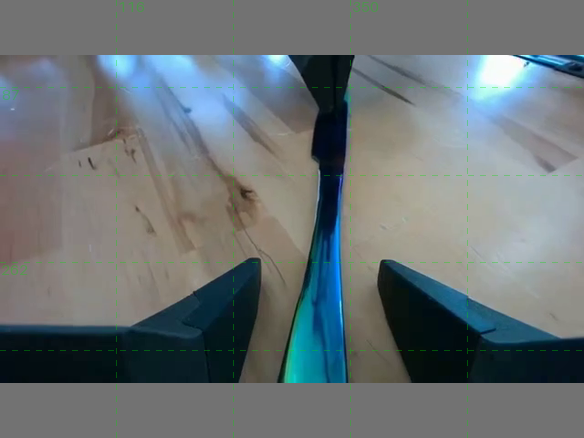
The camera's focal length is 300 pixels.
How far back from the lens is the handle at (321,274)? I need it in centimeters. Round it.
Looking through the camera, the handle at (321,274) is about 11 cm away.
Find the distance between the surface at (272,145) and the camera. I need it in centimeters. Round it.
In this image, the depth of the surface at (272,145) is roughly 18 cm.
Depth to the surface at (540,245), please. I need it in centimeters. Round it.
The surface at (540,245) lies at roughly 12 cm from the camera.
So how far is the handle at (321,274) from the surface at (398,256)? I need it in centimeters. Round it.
The actual distance between the handle at (321,274) and the surface at (398,256) is close to 3 cm.
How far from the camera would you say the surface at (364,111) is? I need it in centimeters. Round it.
From the lens, the surface at (364,111) is about 20 cm away.
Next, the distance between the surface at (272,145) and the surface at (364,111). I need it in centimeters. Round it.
Straight-line distance, the surface at (272,145) to the surface at (364,111): 7 cm.
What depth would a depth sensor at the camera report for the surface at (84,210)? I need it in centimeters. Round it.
The depth of the surface at (84,210) is 14 cm.
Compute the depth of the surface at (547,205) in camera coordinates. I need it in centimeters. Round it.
In this image, the depth of the surface at (547,205) is roughly 14 cm.
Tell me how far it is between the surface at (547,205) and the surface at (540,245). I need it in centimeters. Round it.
The surface at (547,205) and the surface at (540,245) are 3 cm apart.
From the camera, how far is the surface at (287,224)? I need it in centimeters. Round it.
The camera depth at the surface at (287,224) is 13 cm.
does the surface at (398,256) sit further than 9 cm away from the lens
yes
